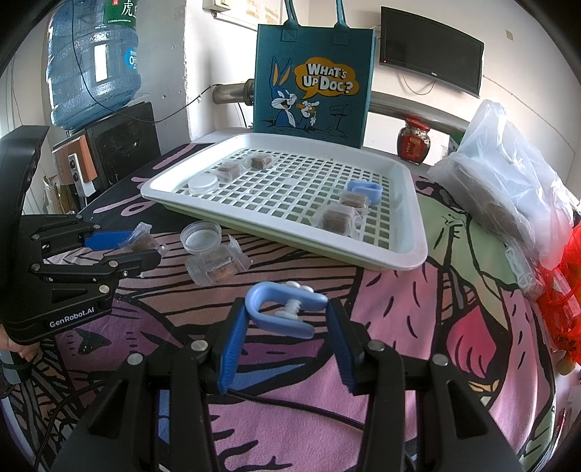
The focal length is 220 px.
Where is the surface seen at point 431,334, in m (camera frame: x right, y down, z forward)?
(0.113, 0.070, 0.138)

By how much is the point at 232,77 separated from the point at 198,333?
2.425 ft

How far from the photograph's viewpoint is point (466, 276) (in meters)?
0.18

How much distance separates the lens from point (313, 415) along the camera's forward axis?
10.1 centimetres

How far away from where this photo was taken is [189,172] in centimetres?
28.8

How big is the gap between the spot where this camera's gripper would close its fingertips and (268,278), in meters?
0.05

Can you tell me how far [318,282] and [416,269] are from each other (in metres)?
0.10

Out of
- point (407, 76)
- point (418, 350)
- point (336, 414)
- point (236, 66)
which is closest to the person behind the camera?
point (336, 414)

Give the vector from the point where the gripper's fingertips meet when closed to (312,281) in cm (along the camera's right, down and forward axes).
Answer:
(1.9, -0.7, 5.0)

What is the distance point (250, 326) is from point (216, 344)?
0.244 feet

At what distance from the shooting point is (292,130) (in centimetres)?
45.7

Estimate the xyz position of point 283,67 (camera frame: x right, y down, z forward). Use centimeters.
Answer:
(-0.9, -38.6, 37.2)

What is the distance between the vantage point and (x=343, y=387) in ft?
0.38

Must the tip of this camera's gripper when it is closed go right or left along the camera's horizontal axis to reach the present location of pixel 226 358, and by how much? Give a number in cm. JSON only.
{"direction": "left", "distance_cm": 2.3}

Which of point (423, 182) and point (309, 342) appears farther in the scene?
point (423, 182)

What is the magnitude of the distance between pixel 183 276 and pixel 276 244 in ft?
0.29

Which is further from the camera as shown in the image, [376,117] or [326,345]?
[376,117]

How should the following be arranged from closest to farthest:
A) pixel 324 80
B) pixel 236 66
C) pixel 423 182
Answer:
pixel 423 182, pixel 324 80, pixel 236 66

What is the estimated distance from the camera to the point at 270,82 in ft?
1.30

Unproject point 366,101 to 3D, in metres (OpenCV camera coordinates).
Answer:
(0.159, -0.288, 0.358)

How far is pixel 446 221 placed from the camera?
0.26 metres

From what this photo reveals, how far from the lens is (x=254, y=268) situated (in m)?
0.19

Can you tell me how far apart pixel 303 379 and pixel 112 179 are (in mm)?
519

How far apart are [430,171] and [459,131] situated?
0.707 ft

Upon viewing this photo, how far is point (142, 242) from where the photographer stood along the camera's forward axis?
170 millimetres

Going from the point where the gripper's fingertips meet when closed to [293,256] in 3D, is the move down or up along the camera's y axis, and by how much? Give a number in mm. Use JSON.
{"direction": "up", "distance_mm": 26}

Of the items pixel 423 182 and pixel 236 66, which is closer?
pixel 423 182
